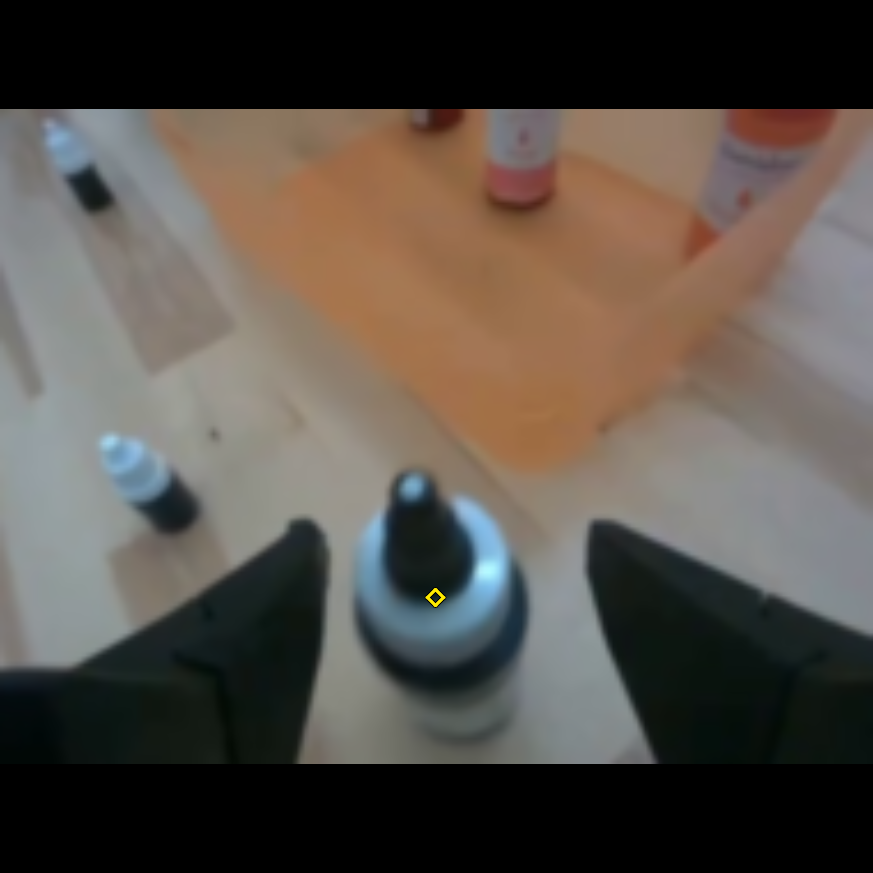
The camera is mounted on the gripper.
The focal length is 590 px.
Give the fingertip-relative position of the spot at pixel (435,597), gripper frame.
0.6 cm to the left, 0.0 cm down, 1.7 cm back
